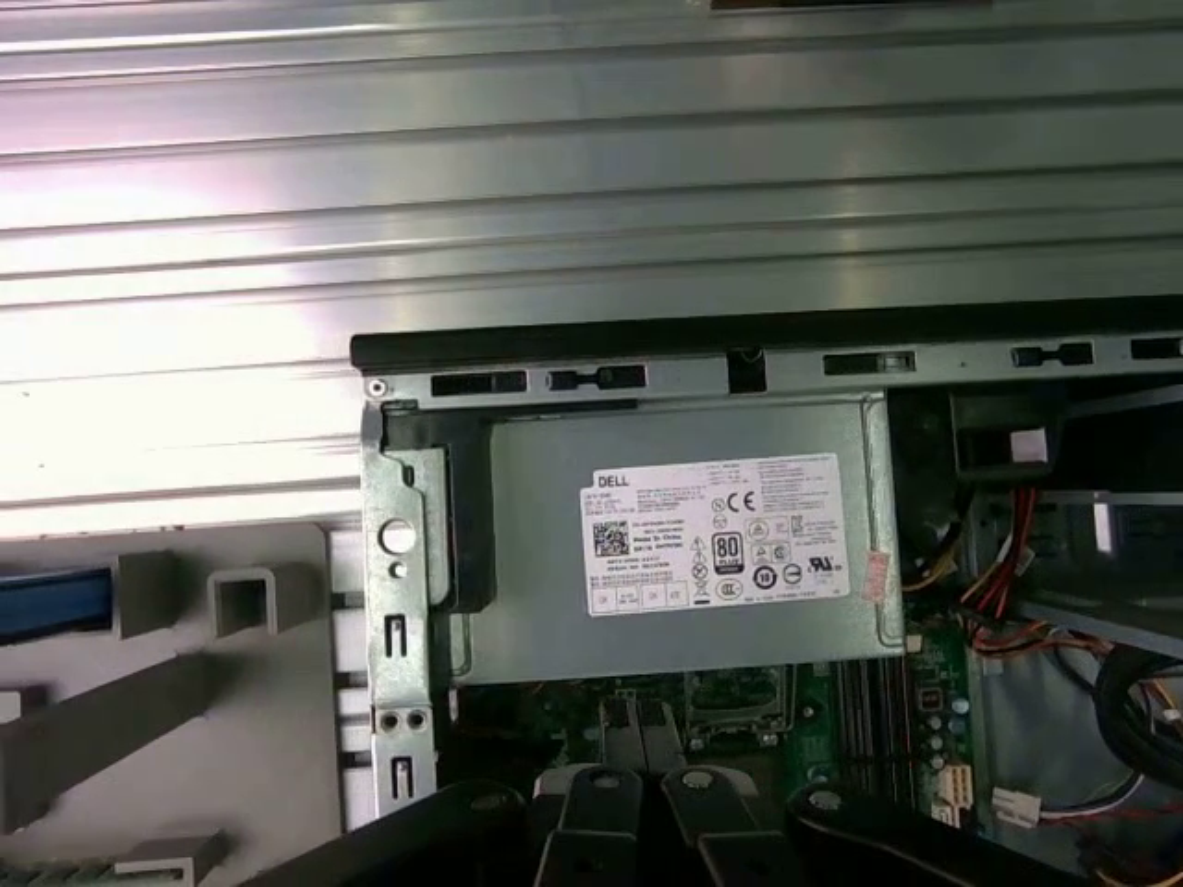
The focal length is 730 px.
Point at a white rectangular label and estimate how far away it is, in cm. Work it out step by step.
Position in the image: (736, 531)
Opposite edges: (585, 544), (843, 524)
Span in the image = sqrt((843 - 585)^2 + (544 - 524)^2) = 259 px
Actual span ≈ 7.7 cm
Depth = focal length * actual span / span in the image = 730 * 7.7 / 259 = 21.7 cm
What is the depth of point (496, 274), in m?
0.380
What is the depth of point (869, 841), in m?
0.095
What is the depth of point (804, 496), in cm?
21.6
